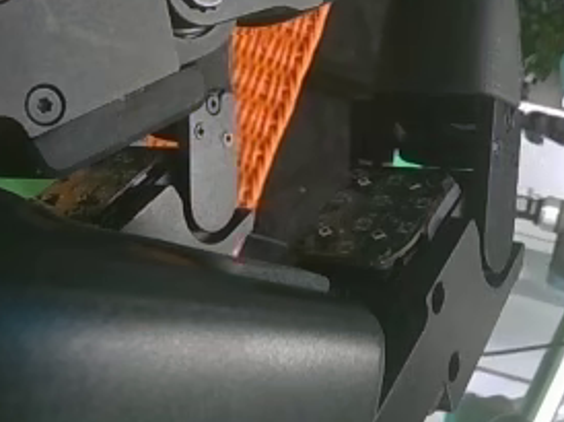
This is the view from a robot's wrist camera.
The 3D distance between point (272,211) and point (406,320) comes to 92.8 centimetres.
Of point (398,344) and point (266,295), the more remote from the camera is point (398,344).
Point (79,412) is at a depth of 6.4 centimetres.
